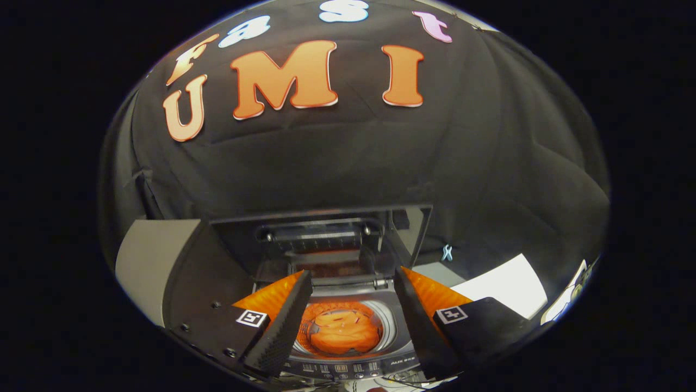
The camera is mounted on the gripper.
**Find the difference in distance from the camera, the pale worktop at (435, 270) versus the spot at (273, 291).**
98.0 centimetres

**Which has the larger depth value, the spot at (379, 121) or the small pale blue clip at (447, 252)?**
the small pale blue clip at (447, 252)

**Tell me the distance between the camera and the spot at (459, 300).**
7.4 centimetres

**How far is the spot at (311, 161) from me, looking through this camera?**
60.2 centimetres

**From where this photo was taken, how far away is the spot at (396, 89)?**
48.1 centimetres

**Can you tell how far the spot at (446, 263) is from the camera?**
109.7 centimetres

